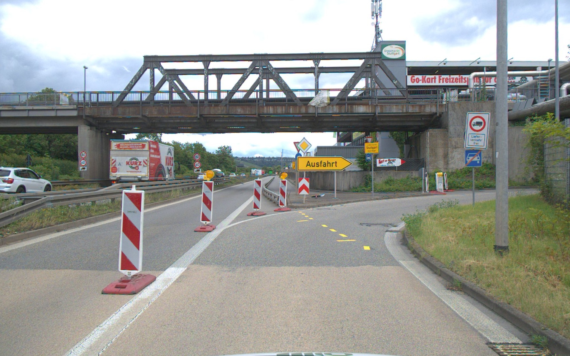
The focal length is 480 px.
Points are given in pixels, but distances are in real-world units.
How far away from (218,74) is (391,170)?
20453 millimetres

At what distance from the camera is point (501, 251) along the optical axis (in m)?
8.11

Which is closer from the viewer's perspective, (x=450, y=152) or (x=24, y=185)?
(x=24, y=185)

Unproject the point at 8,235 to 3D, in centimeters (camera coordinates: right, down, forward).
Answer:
(-592, 121, 1008)

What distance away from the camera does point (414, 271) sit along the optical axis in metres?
7.81

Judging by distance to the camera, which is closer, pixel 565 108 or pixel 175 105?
pixel 565 108

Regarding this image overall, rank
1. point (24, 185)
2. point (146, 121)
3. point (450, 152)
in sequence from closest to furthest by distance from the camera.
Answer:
point (24, 185), point (450, 152), point (146, 121)

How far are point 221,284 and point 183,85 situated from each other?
44.8 metres

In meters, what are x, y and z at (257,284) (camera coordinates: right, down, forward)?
(-0.45, 1.47, 6.77)

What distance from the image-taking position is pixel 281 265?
8118mm

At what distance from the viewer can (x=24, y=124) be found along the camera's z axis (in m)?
42.9

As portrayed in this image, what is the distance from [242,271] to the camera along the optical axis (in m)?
7.62

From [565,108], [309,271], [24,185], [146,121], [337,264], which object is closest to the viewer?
[309,271]

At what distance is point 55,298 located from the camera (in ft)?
19.3

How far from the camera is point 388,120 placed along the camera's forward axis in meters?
42.3

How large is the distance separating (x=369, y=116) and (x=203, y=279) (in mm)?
36026

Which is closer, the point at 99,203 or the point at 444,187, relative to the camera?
the point at 99,203

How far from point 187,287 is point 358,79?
43.6 meters

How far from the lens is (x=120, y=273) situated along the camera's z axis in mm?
7340

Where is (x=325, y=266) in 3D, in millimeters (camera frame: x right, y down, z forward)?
(605, 1472, 8116)

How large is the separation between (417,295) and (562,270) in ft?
6.17

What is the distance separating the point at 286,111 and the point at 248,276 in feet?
111

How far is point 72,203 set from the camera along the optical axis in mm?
14235
